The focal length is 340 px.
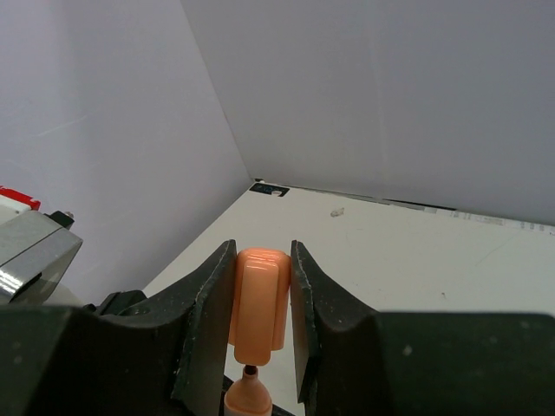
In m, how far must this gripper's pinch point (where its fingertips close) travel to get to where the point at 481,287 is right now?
0.452

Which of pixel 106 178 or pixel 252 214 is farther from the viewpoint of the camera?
pixel 252 214

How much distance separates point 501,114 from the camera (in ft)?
1.593

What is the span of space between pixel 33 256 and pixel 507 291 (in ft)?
1.764

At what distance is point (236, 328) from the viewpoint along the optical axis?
0.436 feet

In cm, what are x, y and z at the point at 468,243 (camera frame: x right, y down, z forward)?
(30.7, 5.0, 54.3)

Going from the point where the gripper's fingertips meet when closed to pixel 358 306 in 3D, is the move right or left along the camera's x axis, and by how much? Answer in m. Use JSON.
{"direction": "right", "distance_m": 0.025}

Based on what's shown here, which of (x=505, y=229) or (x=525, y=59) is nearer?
(x=525, y=59)

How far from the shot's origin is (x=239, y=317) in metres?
0.132

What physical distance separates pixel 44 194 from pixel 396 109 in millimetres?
604

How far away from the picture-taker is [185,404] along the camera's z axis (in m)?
0.071

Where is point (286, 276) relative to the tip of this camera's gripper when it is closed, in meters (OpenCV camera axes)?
(0.010, 0.008, -0.016)

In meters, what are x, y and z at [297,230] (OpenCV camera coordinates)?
(0.039, 0.036, 0.687)

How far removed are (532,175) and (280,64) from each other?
46.4cm

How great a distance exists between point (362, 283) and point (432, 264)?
0.112 meters

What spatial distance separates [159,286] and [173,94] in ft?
1.287

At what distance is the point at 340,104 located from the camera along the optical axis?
0.627 meters

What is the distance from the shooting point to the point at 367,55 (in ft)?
1.776

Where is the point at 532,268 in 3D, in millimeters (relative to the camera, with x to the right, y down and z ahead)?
(364, 79, 479)

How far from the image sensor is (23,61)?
1.647 feet

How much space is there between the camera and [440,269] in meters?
0.522

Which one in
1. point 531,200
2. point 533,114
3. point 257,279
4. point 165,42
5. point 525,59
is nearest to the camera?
point 257,279

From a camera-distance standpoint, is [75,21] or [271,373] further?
[75,21]

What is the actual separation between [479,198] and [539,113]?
0.573ft

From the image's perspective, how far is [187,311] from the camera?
7.5 cm

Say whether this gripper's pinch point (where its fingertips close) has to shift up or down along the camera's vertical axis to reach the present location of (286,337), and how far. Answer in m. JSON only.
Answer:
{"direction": "down", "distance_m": 0.168}

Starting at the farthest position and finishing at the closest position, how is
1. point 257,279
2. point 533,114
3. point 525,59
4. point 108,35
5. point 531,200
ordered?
1. point 108,35
2. point 531,200
3. point 533,114
4. point 525,59
5. point 257,279
